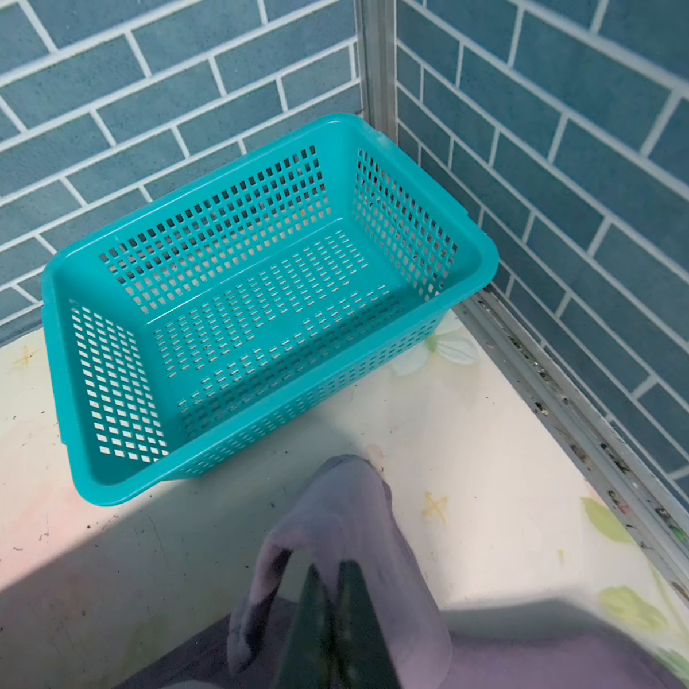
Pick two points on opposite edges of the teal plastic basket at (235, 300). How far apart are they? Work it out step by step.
Real size ≈ 36.2 cm
Edge pixels: (55, 403), (446, 191)
Size in pixels = √((446 - 55)² + (403 - 191)²) = 445 px
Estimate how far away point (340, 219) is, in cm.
48.4
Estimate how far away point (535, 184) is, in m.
0.328
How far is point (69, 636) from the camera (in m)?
0.322
